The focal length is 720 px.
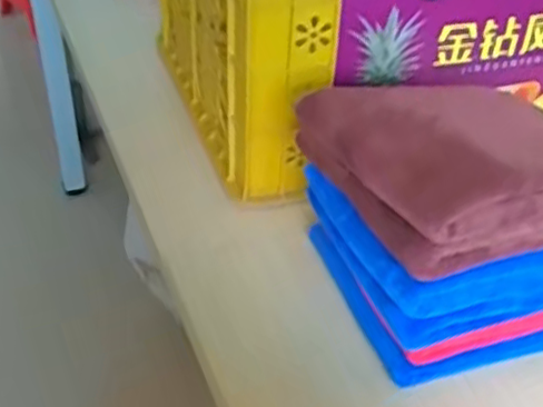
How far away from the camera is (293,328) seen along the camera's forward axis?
81.1 cm

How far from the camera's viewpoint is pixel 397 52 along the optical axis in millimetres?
657

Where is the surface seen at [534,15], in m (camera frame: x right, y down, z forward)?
(0.254, -0.182, 0.686)

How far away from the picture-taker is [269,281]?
2.530 ft

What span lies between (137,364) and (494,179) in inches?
58.39

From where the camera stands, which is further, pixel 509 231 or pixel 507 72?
pixel 507 72

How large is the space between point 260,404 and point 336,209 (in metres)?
0.397

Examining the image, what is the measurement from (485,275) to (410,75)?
26.8cm

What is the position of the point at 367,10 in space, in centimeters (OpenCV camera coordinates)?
(8.4, -16.8, 62.4)

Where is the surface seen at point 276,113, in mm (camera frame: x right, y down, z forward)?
(5, -86, 694)

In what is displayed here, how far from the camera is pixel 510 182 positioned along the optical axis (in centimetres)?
43.7

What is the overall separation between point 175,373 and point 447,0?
4.400ft

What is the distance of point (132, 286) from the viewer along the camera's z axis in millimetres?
1621

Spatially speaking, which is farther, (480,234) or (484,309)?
(484,309)

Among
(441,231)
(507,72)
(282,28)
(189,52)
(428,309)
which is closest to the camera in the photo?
(441,231)

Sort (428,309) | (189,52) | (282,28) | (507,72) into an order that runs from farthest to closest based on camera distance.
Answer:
(189,52), (507,72), (282,28), (428,309)

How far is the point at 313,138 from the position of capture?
56.6cm

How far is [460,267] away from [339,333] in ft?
1.227

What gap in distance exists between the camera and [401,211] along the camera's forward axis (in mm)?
435

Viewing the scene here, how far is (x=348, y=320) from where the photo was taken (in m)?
0.802

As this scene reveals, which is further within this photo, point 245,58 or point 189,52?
point 189,52

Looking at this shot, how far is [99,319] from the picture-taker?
1.718 meters

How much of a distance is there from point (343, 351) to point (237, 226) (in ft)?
0.701
